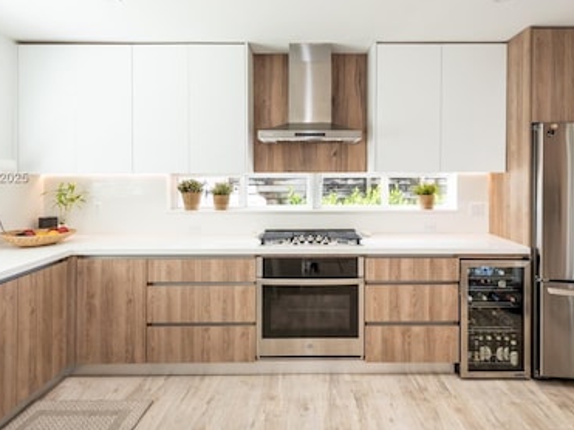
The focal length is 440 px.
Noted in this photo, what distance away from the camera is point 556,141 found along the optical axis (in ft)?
9.18

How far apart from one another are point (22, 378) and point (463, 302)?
281 centimetres

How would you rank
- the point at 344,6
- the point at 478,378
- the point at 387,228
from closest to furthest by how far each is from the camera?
1. the point at 344,6
2. the point at 478,378
3. the point at 387,228

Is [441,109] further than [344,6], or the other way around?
[441,109]

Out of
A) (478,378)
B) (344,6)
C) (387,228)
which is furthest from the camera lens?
(387,228)

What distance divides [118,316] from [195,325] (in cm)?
54

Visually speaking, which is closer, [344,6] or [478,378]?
[344,6]

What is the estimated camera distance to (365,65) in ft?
11.8

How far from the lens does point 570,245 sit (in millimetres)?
2847

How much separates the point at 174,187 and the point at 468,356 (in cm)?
268

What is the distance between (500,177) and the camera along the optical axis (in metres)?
3.46

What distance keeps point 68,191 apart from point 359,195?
2448mm

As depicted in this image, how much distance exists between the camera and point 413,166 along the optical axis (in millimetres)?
3350

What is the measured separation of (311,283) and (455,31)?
6.85ft

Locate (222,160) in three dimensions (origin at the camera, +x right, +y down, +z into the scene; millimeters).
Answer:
(-492, -440, 3486)

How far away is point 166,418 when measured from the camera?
279 cm

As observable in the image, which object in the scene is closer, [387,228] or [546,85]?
[546,85]

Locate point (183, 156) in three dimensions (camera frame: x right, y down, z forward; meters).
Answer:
(-0.79, -0.46, 3.48)

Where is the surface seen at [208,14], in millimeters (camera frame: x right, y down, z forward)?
(-497, -1291, 2796)

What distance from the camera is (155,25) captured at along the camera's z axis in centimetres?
304

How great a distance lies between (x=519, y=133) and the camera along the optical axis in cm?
305

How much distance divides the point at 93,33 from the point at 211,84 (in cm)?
88

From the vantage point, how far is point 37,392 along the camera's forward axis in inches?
119
